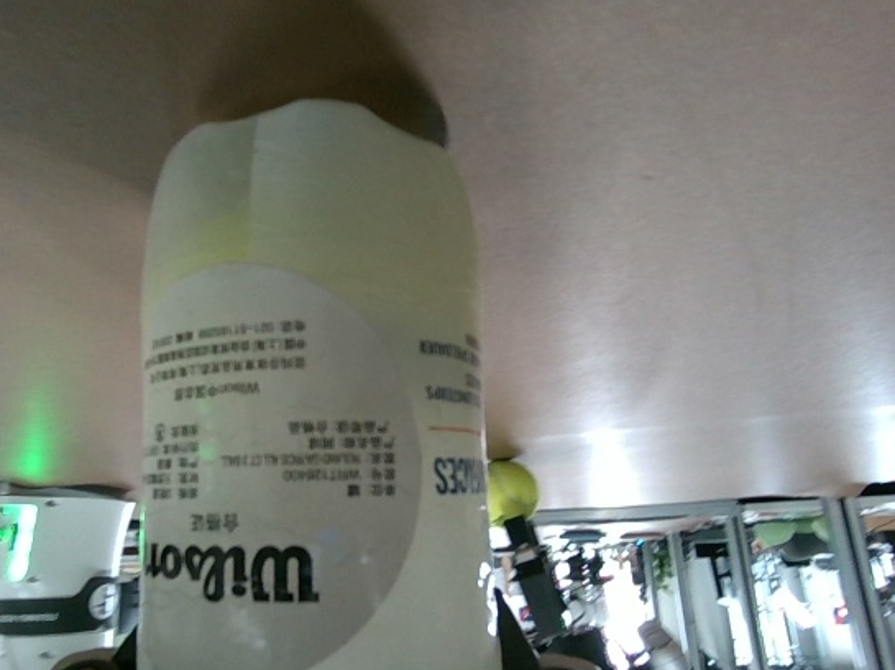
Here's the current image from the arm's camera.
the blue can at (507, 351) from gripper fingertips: No blue can in view.
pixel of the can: (311, 450)
